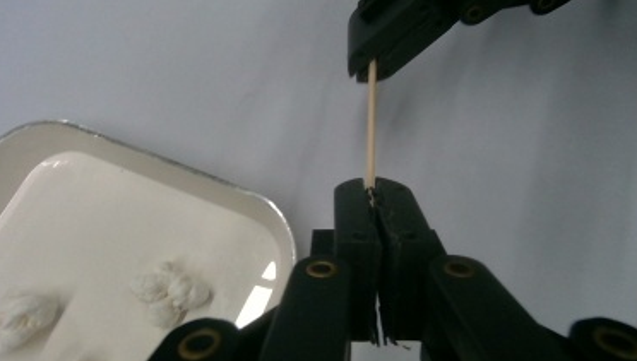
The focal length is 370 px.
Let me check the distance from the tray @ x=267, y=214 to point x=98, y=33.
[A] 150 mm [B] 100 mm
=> A
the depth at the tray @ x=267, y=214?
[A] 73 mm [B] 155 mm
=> B
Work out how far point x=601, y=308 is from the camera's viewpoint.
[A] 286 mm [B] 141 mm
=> B
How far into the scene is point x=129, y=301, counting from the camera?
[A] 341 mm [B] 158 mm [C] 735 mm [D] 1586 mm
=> B
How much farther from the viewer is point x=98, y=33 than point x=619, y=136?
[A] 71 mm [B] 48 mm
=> B
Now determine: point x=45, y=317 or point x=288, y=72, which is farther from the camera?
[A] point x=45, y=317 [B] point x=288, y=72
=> B
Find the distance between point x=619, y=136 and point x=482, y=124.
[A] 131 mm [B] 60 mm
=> B
